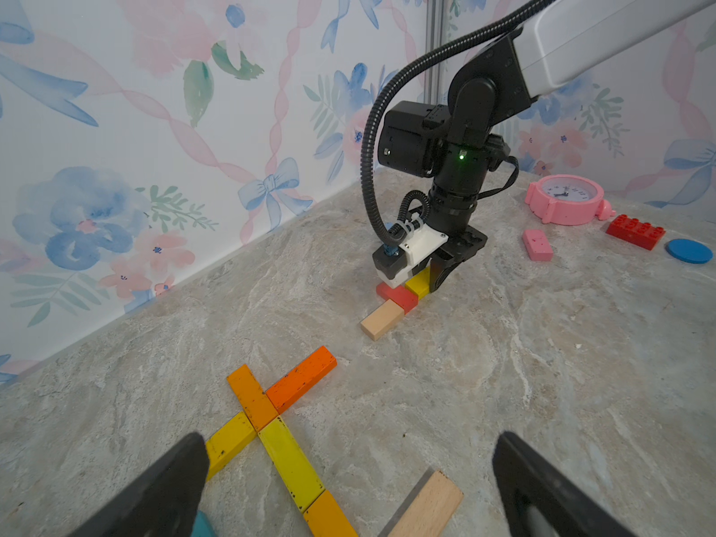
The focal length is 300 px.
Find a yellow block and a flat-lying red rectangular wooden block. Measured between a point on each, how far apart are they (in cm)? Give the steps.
Yellow block: at (294, 466), depth ≈ 30.1 cm
Flat-lying red rectangular wooden block: at (285, 392), depth ≈ 35.9 cm
Difference in the image plane ≈ 5.3 cm
Depth difference = 35.9 - 30.1 = 5.8 cm
Straight-line distance = √(difference in the image plane² + depth difference²) = √(5.3² + 5.8²) = 7.9 cm
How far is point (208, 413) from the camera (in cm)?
36.7
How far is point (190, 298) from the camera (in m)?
0.515
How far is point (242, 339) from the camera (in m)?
0.441
